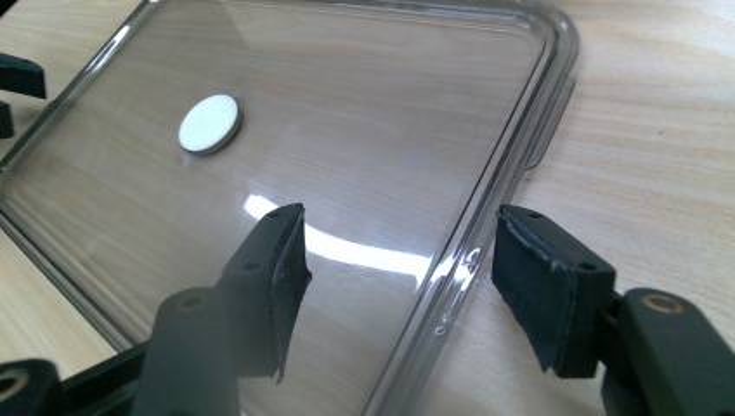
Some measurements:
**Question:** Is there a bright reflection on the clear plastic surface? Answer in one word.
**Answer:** Yes

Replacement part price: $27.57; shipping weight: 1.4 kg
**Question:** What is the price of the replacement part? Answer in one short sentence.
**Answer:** The replacement part costs $27.57.

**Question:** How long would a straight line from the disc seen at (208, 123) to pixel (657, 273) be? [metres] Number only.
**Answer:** 0.200

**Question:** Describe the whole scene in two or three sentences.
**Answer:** A clear plastic tray or lid with a raised rim lies on a light wood-grain surface, and a small white disc rests within its outline. Two dark gripper fingers reach in from the bottom of the view, one on each side of the tray's edge. Part of another dark object shows at the left edge.

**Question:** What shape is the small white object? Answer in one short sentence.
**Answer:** It is round and flat, like a disc.

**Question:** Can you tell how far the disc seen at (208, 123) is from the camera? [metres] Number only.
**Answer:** 0.199

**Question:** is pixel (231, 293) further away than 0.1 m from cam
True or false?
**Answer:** False.

